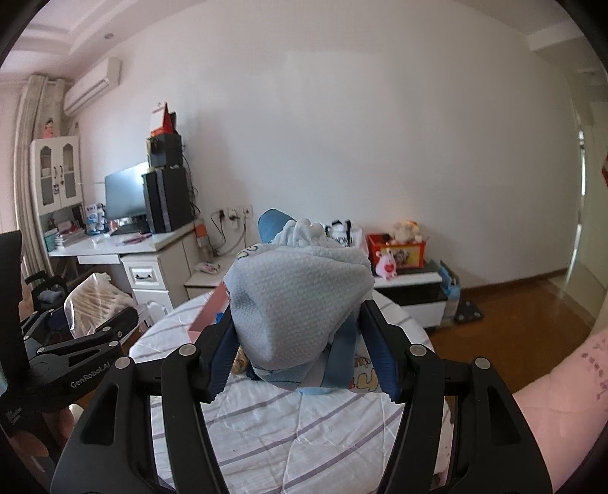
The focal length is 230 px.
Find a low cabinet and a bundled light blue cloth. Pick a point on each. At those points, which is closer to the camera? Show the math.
Low cabinet: pixel (410, 289), depth: about 121.3 cm
Bundled light blue cloth: pixel (300, 300), depth: about 8.9 cm
Depths: 8.9 < 121.3
Closer to the camera: bundled light blue cloth
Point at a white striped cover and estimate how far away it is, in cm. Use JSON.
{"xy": [304, 426], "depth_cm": 22.7}
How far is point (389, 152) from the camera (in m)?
1.316
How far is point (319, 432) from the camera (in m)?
0.216
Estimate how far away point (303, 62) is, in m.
1.172
